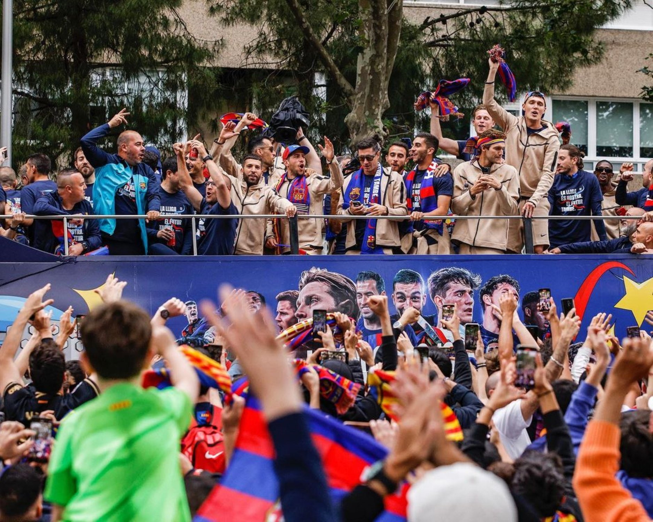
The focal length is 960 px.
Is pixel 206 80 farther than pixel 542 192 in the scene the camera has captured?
Yes

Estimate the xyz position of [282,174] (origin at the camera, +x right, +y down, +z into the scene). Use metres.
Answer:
(-0.56, -1.10, 12.27)

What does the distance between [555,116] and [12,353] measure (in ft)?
61.6

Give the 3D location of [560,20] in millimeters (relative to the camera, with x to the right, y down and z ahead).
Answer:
(4016, -4132, 16469)

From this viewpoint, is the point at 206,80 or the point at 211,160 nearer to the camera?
the point at 211,160

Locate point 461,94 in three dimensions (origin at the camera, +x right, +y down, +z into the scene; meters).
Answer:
(2.42, -2.99, 17.23)

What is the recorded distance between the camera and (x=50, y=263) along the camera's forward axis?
35.1 feet

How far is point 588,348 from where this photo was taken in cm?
638

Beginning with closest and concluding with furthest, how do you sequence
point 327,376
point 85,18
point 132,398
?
point 132,398 → point 327,376 → point 85,18

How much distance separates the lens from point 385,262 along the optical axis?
11305 mm

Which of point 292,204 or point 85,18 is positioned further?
point 85,18

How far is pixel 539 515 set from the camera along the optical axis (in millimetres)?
3771

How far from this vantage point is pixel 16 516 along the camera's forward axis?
3895 mm

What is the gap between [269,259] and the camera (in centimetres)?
1109

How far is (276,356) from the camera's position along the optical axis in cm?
233

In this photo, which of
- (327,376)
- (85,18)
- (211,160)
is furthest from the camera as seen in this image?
(85,18)

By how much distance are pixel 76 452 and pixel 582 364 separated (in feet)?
13.2

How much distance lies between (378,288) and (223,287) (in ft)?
28.5

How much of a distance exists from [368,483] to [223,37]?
16.5 meters

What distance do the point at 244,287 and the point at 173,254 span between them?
897mm

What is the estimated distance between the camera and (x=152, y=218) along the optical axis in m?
10.8

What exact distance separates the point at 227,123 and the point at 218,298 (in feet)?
6.85

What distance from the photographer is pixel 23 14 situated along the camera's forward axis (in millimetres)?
16219
